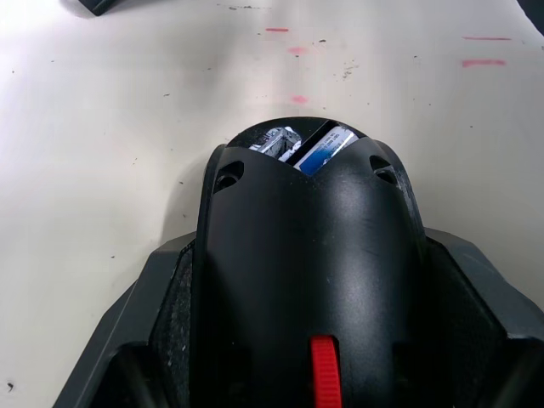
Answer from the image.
Which of the point at (382, 18) and the point at (313, 154) is the camera farther from?
Options: the point at (313, 154) | the point at (382, 18)
the point at (382, 18)
Tell me how far into the scene the point at (361, 300) sits, measured from the camera.
Options: 13.6 cm | 7.4 cm
7.4 cm
Depth estimate for the point at (503, 62), please.
Options: 15.4 cm | 21.8 cm | 10.9 cm | 7.8 cm
15.4 cm
Which is closer to where the photo was taken from, the point at (253, 112) or the point at (46, 382)?
Options: the point at (253, 112) | the point at (46, 382)
the point at (46, 382)
Where along the depth axis is the point at (180, 329), counting from the camera?
Options: 4.5 cm | 7.0 cm
7.0 cm
